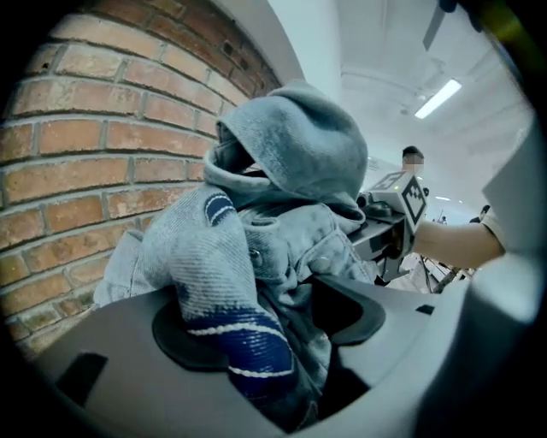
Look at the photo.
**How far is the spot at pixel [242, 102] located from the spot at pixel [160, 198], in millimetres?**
350 millimetres

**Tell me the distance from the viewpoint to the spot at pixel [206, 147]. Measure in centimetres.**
27.8 centimetres

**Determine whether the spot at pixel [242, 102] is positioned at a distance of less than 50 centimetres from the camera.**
Yes

